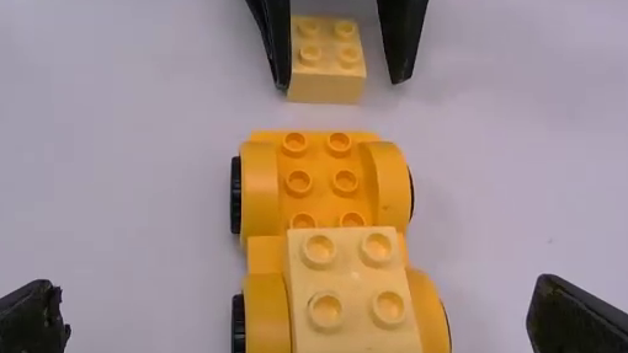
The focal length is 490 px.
### Turn the image upside down: which of the studded yellow block @ (328, 67) or the pale yellow block @ (357, 347) would now appear lower?
The studded yellow block.

### If a ripple spread out evenly in all directions from the camera, which object would it pass second, the studded yellow block @ (328, 67) or the pale yellow block @ (357, 347)?
The studded yellow block.

### If paint floods the photo upward from the bottom, does the studded yellow block @ (328, 67) stay clear of it longer than the pale yellow block @ (357, 347)?
Yes.

